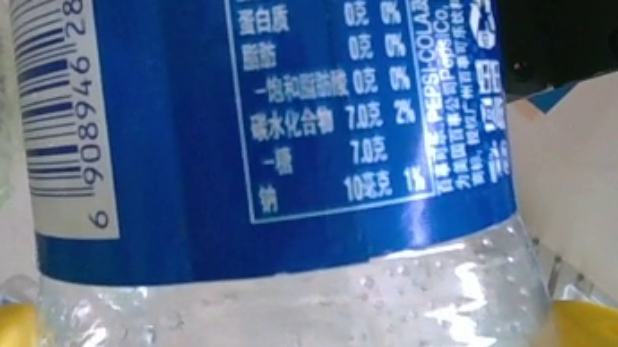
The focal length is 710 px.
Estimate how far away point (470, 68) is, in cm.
7.1
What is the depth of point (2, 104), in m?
0.233
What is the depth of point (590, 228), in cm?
72.6
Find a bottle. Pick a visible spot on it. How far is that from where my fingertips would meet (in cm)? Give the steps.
Where the fingertips would meet: at (290, 339), depth ≈ 9.4 cm
Bottle: at (296, 303), depth ≈ 6.5 cm
Forward = object depth − fingertip depth = 6.5 − 9.4 = -2.9 cm
Right of the fingertips ≈ 0.0 cm
Down from the fingertips ≈ -1.4 cm
Distance = √(forward² + right² + down²) = √((-2.9)² + 0.0² + (-1.4)²) = 3.2 cm
